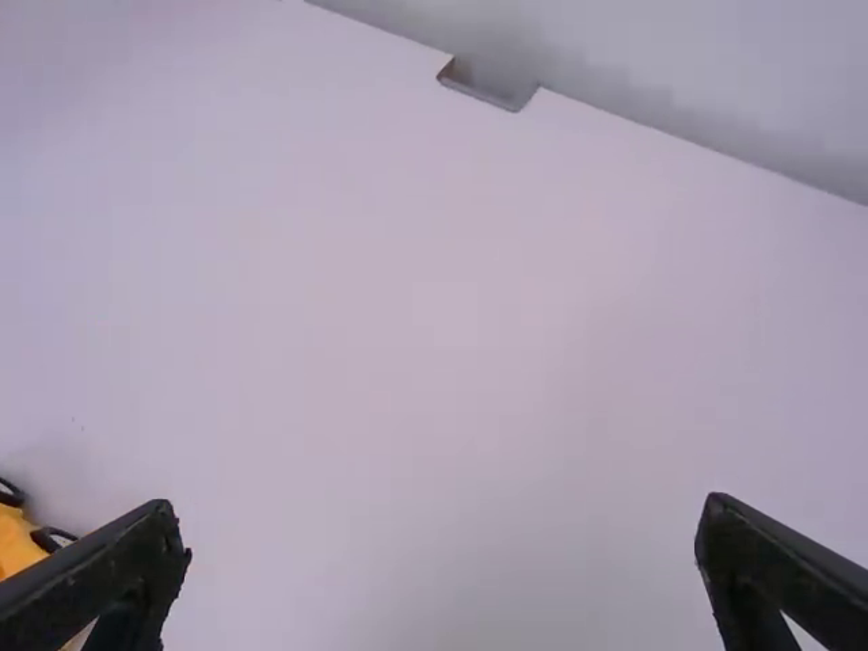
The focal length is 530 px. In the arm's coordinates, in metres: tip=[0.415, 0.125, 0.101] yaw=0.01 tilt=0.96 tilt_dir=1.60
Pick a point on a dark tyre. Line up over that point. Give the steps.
Dark tyre: pixel (14, 495)
Going straight down, the gripper lands at: (451, 582)
Offset right in the image ≈ -0.195 m
Offset up in the image ≈ 0.034 m
Image right, in the arm's axes = (cos(yaw), sin(yaw)) = (cos(0.01), sin(0.01)) = (1.000, 0.010)
Image up, in the arm's axes = (-sin(yaw), cos(yaw)) = (-0.010, 1.000)
Move = offset right * image right + offset up * image up = -0.195 * (1.000, 0.010) + 0.034 * (-0.010, 1.000) = (-0.195, 0.032) m
New position = tip + move = (0.415, 0.125) + (-0.195, 0.032) = (0.220, 0.157) m
Distance to move = sqrt((-0.195)^2 + 0.032^2) = 0.198 m
Lined up to begin with (within 0.02 m)? 0.198 >= 0.02, so no
